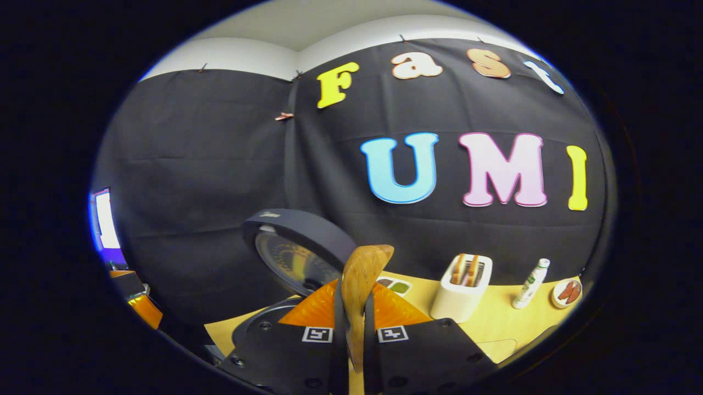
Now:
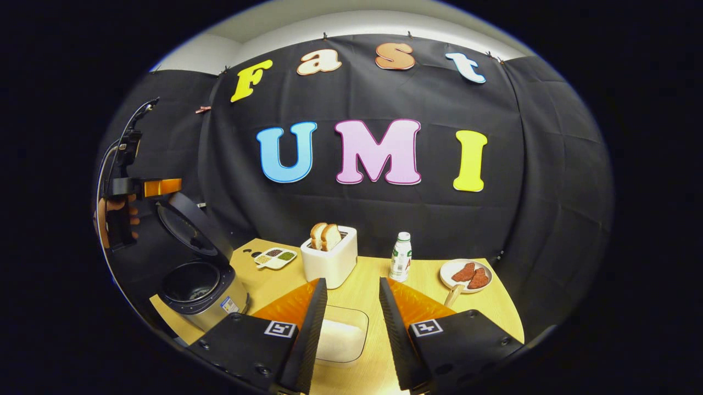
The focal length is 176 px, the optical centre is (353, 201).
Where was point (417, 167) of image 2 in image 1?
[543, 187]
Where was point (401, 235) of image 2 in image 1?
[541, 261]
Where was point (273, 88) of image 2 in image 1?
[371, 93]
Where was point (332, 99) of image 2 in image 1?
[448, 107]
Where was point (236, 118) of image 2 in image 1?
[329, 126]
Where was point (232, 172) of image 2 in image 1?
[329, 188]
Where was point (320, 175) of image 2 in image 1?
[447, 196]
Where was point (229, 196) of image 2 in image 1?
[325, 216]
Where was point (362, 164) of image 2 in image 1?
[492, 184]
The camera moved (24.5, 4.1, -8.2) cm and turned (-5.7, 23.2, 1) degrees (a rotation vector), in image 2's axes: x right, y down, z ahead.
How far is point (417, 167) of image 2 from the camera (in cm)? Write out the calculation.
Same point in image 1: (543, 187)
Lens distortion: too large to triangulate
Depth by eye ≈ 70.6 cm
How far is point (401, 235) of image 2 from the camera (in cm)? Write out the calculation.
Same point in image 1: (541, 261)
Lens distortion: too large to triangulate
Depth by eye ≈ 52.1 cm
